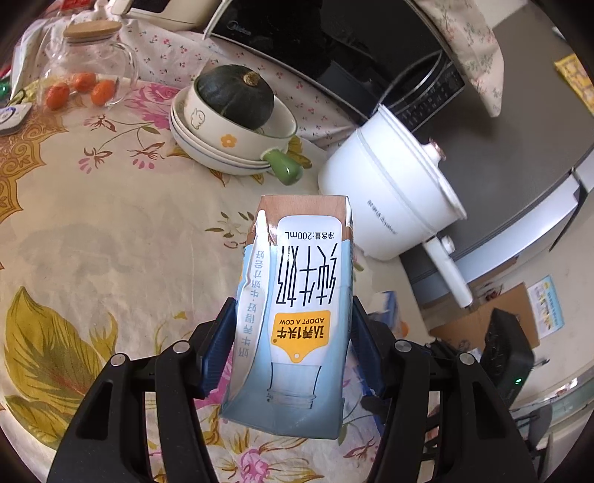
true width of the small milk carton at (296, 285): 51 millimetres.
distance camera to the small milk carton at (296, 285): 99 millimetres.
measured distance the white pot at (392, 181) to the small milk carton at (296, 285): 237 millimetres.
